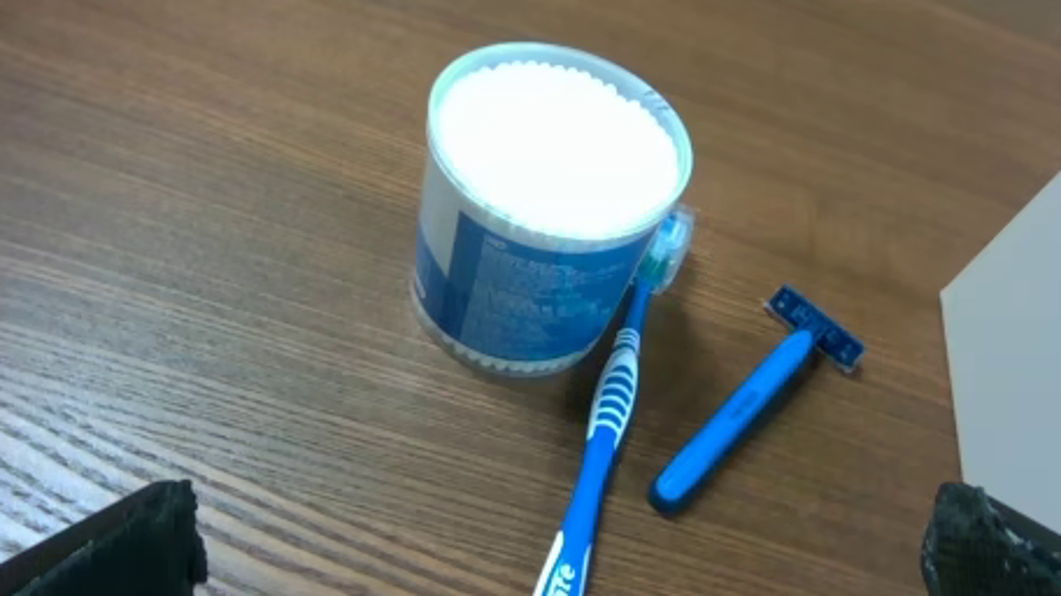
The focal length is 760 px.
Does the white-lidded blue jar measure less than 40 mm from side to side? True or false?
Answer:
False.
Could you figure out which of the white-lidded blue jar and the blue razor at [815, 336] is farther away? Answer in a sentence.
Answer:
Of the white-lidded blue jar and the blue razor at [815, 336], the more distant from the viewpoint is the blue razor.
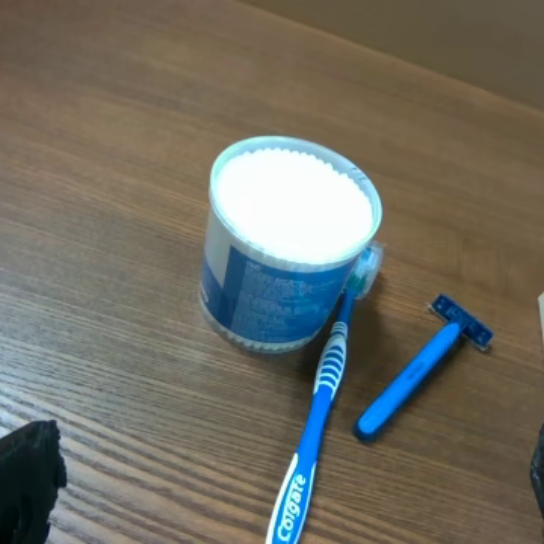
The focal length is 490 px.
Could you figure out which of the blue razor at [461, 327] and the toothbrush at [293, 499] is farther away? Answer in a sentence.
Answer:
Of the blue razor at [461, 327] and the toothbrush at [293, 499], the more distant from the viewpoint is the blue razor.
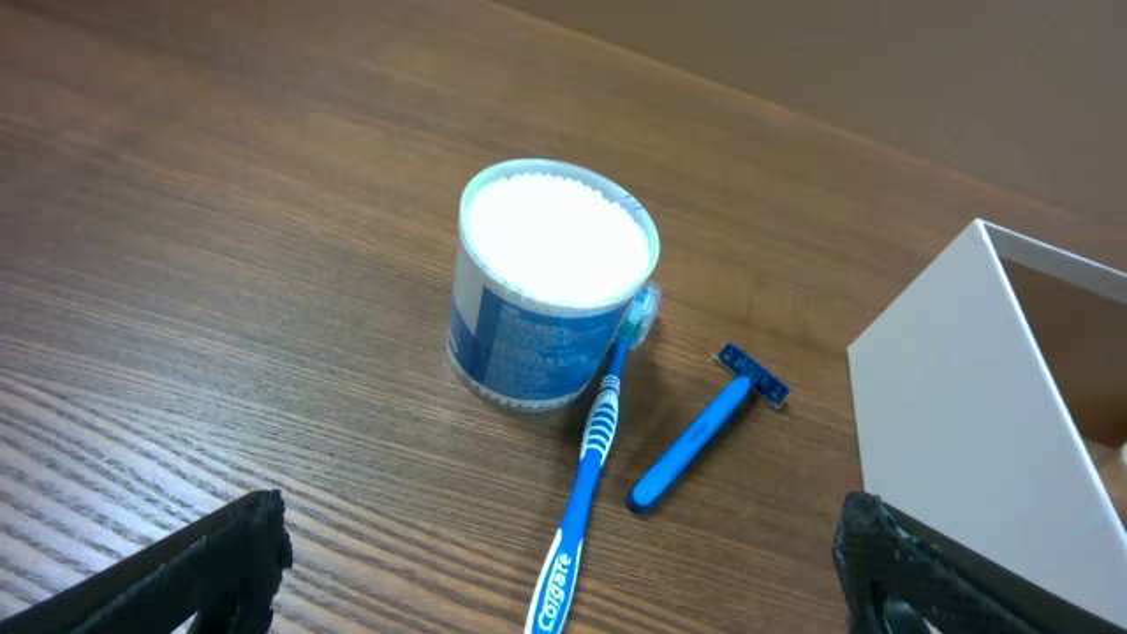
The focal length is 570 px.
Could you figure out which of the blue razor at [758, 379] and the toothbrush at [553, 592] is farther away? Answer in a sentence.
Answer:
Of the blue razor at [758, 379] and the toothbrush at [553, 592], the more distant from the viewpoint is the blue razor.
